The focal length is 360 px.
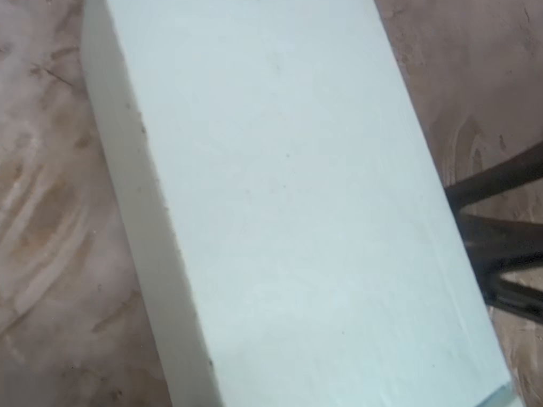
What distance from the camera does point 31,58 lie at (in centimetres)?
11.1

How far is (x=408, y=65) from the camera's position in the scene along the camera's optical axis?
0.775 feet

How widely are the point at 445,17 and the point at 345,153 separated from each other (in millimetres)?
192

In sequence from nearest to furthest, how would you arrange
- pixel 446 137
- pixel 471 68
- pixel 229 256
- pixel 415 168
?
pixel 229 256, pixel 415 168, pixel 446 137, pixel 471 68

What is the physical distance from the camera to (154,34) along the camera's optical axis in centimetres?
9.5

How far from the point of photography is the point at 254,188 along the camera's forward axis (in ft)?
0.336

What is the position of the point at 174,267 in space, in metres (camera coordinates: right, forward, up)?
(-0.024, 0.086, -0.015)

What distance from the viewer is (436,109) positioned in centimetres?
24.0

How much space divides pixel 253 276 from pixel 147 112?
0.048 m

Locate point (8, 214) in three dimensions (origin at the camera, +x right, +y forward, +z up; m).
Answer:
(-0.080, 0.095, -0.003)

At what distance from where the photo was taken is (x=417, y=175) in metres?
0.145

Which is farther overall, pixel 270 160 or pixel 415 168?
pixel 415 168

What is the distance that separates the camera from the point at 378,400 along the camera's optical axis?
10.6 centimetres

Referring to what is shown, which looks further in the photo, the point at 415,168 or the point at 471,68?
the point at 471,68

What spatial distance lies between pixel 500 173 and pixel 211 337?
15.0 centimetres

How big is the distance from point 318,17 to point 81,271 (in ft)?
0.376

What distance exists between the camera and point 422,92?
0.778 feet

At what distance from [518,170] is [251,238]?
13.2 cm

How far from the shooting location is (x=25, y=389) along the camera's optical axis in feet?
0.281

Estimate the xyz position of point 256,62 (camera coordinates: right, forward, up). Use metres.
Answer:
(-0.006, 0.116, 0.040)

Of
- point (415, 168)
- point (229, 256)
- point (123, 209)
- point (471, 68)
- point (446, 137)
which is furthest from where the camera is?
point (471, 68)

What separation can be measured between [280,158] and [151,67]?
0.143 feet
